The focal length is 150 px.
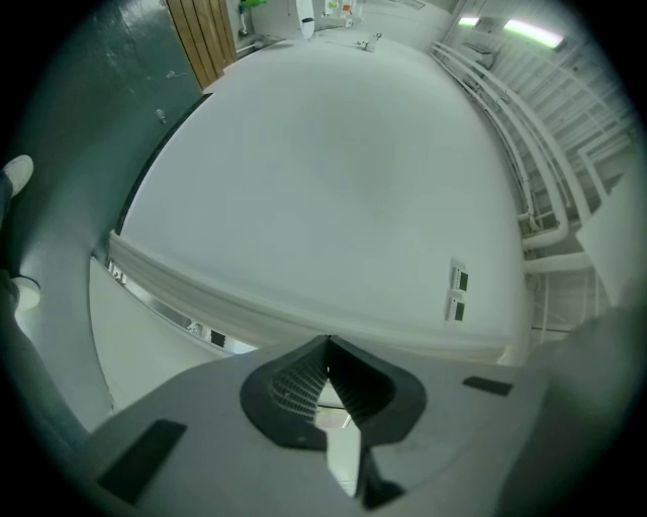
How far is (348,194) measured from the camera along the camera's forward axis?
0.529m

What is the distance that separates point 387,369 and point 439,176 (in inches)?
35.61

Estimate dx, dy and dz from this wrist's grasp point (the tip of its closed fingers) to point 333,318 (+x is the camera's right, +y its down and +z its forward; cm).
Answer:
(2.0, 13.1, 35.5)

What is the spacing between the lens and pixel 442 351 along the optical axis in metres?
0.479

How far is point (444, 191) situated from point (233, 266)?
3.146 ft

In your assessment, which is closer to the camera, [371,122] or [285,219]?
[285,219]

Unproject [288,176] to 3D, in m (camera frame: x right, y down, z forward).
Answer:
(-0.133, -0.316, 0.519)

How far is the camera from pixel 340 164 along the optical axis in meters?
0.546

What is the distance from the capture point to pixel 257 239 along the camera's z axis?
478 millimetres

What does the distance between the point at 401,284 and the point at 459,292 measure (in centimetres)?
30.5

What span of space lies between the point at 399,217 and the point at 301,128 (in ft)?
1.916

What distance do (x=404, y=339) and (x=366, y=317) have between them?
0.582ft

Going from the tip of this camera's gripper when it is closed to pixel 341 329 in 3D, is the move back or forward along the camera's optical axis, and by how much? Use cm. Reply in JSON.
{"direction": "forward", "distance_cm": 34.8}

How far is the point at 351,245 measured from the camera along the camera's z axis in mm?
503

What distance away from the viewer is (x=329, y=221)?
50.7 cm

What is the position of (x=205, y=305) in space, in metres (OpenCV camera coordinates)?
(-0.372, 0.141, 0.399)

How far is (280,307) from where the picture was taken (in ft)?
1.489

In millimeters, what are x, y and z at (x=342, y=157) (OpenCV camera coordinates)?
(73, -426, 552)

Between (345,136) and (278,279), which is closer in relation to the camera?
(278,279)

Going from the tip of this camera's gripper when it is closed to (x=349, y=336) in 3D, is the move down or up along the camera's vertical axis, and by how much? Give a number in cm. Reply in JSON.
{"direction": "down", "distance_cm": 19.0}

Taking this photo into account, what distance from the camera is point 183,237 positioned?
1.482 feet

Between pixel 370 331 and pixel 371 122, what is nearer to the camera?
pixel 370 331

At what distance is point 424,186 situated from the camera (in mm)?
576

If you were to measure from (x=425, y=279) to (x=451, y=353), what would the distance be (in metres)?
0.373

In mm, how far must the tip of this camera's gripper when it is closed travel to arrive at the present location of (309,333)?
380
